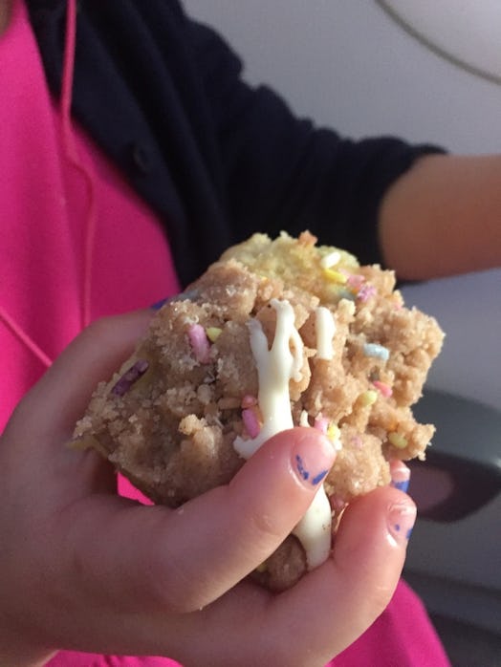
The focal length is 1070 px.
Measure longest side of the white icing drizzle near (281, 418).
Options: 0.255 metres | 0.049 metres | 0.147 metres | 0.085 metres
0.049 metres

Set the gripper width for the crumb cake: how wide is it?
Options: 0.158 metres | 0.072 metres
0.072 metres

